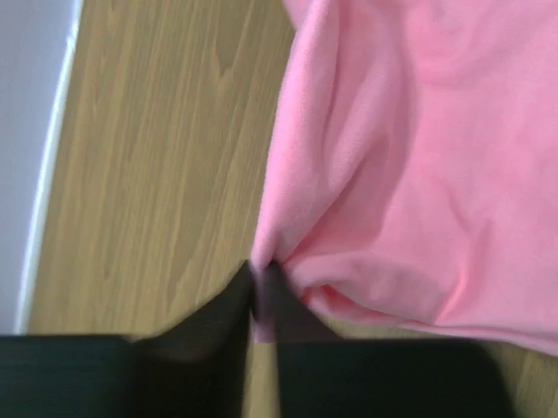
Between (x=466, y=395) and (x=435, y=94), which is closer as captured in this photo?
(x=466, y=395)

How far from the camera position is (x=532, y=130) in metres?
0.16

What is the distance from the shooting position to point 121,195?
356 mm

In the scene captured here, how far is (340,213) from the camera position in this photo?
6.73 inches

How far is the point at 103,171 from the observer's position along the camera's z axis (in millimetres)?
376

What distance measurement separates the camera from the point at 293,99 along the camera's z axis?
152 millimetres

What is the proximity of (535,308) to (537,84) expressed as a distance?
0.09 metres

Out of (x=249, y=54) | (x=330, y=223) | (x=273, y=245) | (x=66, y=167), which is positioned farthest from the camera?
(x=66, y=167)

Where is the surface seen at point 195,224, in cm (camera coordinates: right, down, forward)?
(-6.4, 1.2, 29.7)

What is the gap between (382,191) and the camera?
18.1 centimetres

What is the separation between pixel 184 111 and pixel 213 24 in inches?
2.73

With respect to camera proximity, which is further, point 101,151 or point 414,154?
point 101,151

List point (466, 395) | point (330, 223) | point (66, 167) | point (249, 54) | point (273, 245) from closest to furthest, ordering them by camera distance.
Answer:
point (466, 395), point (273, 245), point (330, 223), point (249, 54), point (66, 167)

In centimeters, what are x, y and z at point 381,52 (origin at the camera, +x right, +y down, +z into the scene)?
(4.8, -7.4, 18.5)

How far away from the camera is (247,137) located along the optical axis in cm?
27.2

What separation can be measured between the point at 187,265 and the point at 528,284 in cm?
22.5

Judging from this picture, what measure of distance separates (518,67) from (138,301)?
0.31m

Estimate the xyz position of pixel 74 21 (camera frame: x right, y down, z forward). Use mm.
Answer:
(-227, -208, 432)

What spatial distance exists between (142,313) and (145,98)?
0.615ft

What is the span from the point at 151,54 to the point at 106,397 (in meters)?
0.36

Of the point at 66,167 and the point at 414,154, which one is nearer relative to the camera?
the point at 414,154

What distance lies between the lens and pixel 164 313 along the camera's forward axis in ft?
1.03

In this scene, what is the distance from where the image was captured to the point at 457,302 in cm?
16.7
